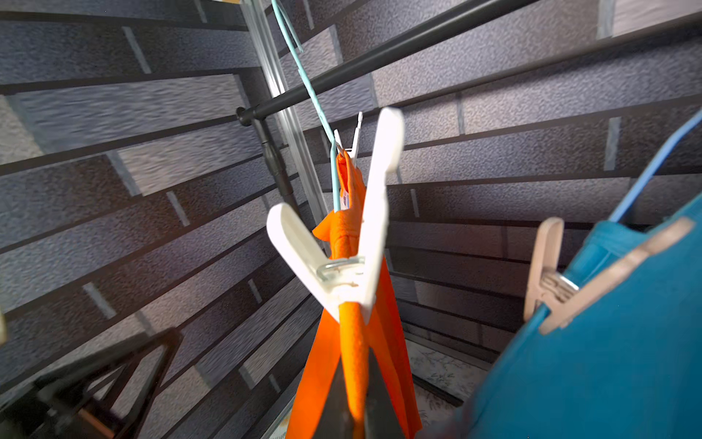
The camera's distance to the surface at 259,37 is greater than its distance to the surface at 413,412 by 21 inches.
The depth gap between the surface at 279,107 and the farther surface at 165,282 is 5 inches.
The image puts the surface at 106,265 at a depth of 17 inches.
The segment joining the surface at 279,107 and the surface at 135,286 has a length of 16 inches.
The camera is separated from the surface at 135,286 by 18 inches.
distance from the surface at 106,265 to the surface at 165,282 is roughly 4 inches
